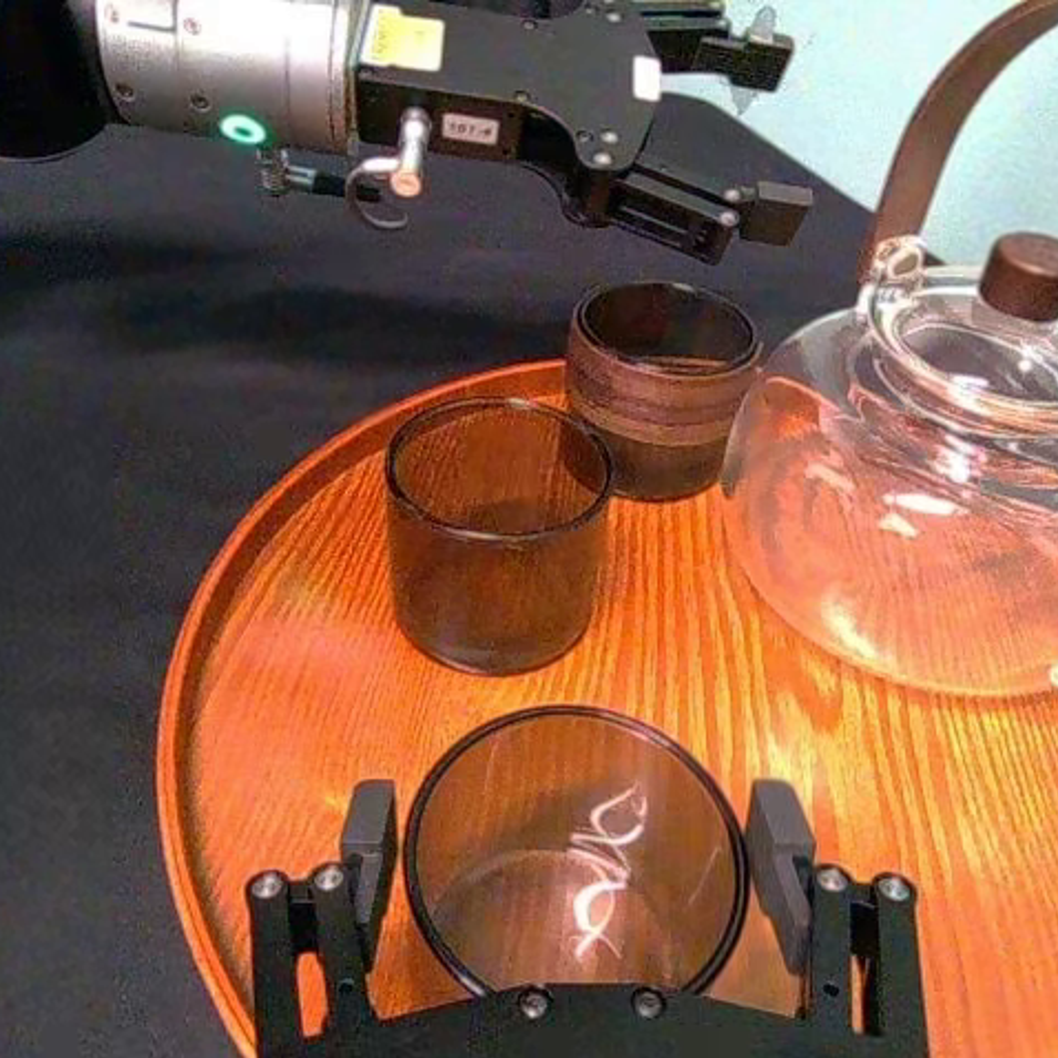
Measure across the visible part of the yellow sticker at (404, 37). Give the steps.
Real size ≈ 2.5 cm
Endpoints: (366, 33), (443, 42)
Apparent size = √((443 - 366)² + (42 - 33)²) = 78 px
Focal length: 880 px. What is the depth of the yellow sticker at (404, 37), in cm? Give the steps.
Depth = focal length × real size / apparent size = 880 × 2.5 / 78 = 28.2 cm
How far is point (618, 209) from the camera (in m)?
0.28
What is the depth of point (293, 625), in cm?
27.7
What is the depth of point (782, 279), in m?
0.50
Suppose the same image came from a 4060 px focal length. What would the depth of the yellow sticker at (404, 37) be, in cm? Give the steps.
Depth = focal length × real size / apparent size = 4060 × 2.5 / 78 = 130.1 cm
